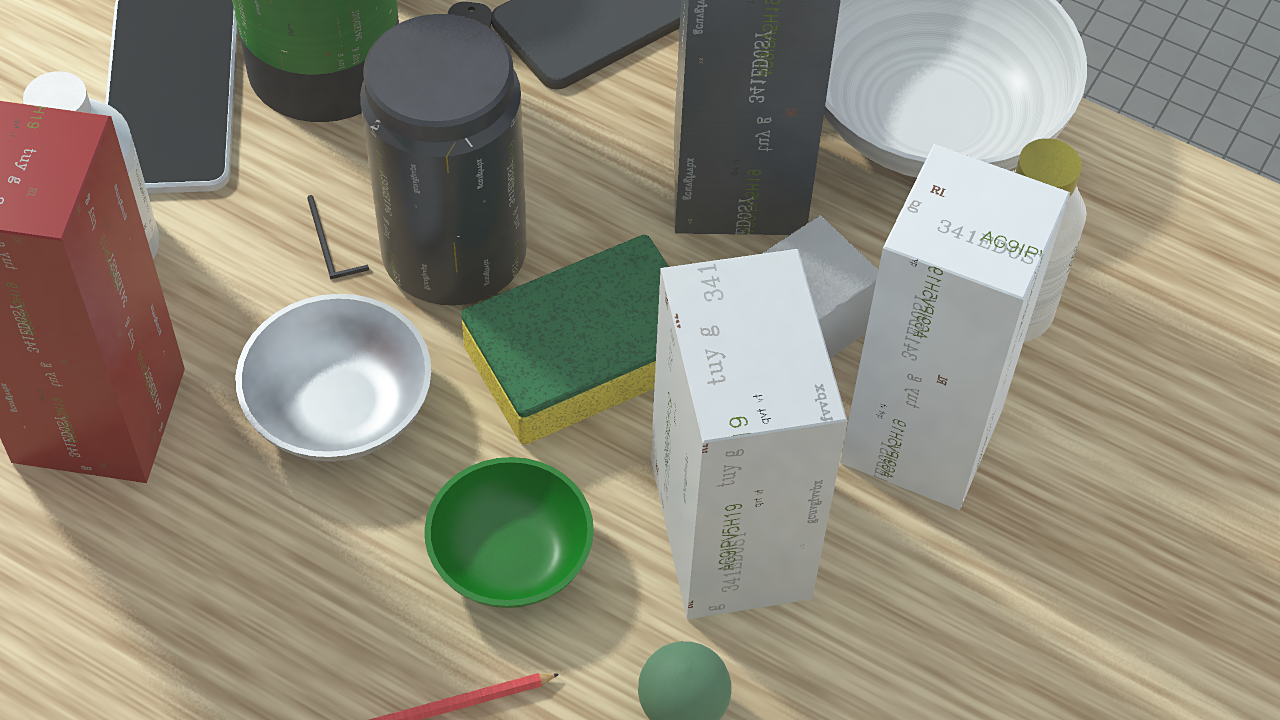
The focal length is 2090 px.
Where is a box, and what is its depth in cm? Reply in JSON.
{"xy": [949, 322], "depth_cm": 91.7}
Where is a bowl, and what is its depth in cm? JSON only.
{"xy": [952, 78], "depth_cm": 118.5}
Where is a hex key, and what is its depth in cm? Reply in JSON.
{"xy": [325, 246], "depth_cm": 111.1}
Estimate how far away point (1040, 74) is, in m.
1.167
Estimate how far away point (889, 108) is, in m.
1.171
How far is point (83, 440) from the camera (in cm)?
100.5
